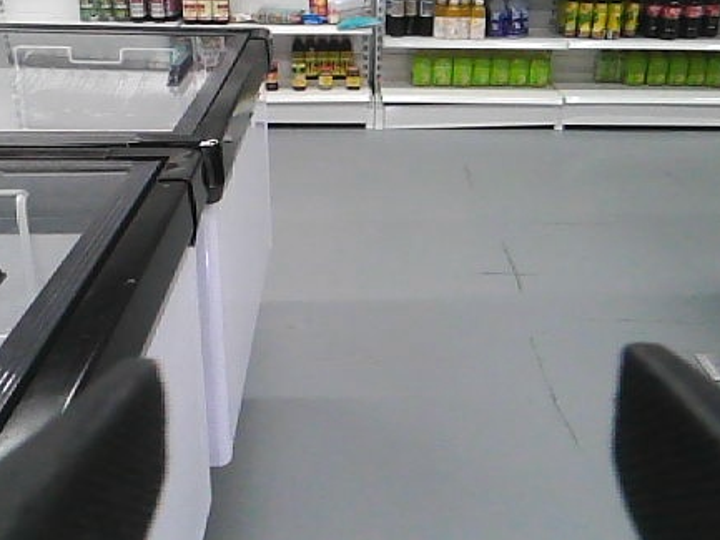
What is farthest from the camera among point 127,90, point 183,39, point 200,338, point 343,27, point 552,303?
point 343,27

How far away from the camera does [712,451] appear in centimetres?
10.1

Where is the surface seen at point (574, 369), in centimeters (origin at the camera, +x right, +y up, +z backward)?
(53.5, -24.8, -206.7)

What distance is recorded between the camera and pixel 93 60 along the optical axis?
4.854ft

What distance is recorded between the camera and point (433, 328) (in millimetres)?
2240

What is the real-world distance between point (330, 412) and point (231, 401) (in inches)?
25.19

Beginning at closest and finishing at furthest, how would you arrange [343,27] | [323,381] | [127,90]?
[127,90] < [323,381] < [343,27]

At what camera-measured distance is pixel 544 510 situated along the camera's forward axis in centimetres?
163.1

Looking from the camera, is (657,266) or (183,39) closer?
(183,39)

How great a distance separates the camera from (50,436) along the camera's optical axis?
0.347ft

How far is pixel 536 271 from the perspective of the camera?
2.552 metres

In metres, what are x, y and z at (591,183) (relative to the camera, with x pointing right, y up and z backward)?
(0.927, 0.347, -3.254)

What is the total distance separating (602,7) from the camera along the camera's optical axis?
148.36 inches

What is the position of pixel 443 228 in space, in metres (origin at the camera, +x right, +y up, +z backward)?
(0.288, 0.145, -2.842)

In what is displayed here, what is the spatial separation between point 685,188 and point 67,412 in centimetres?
340.4

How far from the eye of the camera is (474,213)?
116.99 inches

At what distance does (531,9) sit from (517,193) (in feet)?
4.445

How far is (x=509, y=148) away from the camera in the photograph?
3644mm

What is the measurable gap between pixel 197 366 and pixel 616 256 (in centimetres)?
190.8

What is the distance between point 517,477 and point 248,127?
89.8 cm

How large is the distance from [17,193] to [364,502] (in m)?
0.965

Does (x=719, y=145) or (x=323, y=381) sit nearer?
(x=323, y=381)

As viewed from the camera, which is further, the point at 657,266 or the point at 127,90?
the point at 657,266
